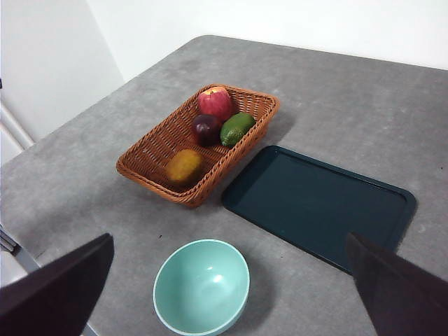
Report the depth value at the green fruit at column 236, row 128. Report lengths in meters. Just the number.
0.574
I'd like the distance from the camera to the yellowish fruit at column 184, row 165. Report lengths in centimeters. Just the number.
53.1
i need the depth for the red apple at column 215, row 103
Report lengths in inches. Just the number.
24.4
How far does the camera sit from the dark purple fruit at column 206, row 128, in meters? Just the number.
0.588
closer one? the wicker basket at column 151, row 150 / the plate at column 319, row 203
plate
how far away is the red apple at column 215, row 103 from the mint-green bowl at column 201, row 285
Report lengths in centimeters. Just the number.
34.4
